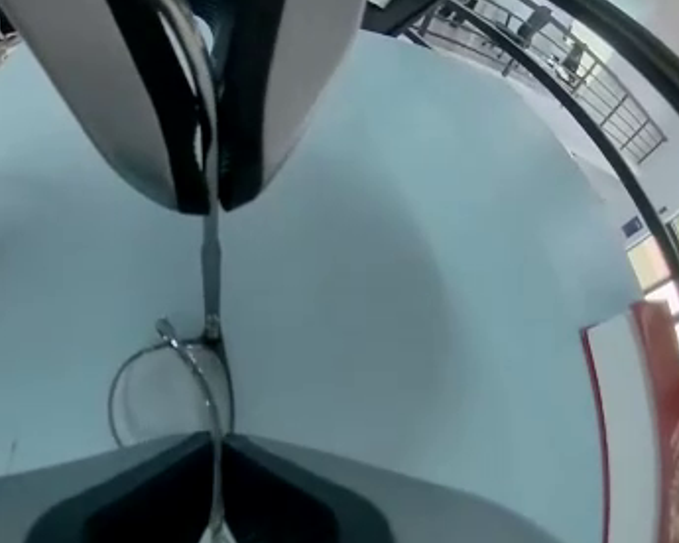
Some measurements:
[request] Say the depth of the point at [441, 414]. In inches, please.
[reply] ~6.2 in
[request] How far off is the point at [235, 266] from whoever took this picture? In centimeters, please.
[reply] ~15.2 cm
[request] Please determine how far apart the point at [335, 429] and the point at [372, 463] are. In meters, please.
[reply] ~0.025 m
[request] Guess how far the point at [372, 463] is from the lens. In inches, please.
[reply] ~5.2 in
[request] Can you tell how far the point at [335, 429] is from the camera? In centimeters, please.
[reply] ~13.2 cm
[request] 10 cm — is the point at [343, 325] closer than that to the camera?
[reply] No
